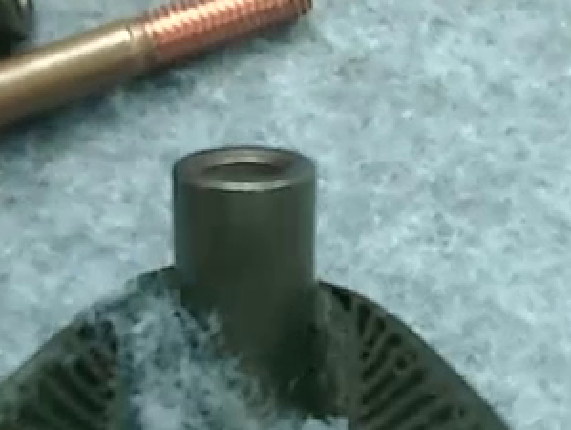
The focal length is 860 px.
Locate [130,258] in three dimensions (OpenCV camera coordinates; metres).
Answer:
(-0.026, 0.007, 0.144)

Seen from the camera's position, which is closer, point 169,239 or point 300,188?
point 300,188

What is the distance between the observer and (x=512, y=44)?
0.14 m

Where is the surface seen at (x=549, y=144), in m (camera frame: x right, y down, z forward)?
(0.045, -0.012, 0.146)

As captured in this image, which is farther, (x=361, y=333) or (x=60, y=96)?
(x=60, y=96)

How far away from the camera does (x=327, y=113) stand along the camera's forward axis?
14.4cm

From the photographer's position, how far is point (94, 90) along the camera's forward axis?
136 millimetres

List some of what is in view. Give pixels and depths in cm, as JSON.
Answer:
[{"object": "copper bolt", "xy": [71, 71], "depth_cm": 13.3}, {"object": "short black sleeve", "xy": [243, 230], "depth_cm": 10.2}]

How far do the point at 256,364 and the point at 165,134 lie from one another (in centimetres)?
5.0

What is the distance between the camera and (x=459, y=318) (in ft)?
0.48

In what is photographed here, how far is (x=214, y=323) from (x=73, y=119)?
5.3 cm

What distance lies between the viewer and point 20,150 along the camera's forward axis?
0.466 feet

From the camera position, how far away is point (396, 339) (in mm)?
113

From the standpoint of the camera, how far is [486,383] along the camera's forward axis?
0.484ft

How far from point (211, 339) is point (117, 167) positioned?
0.05 m

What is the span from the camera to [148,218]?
0.471 feet
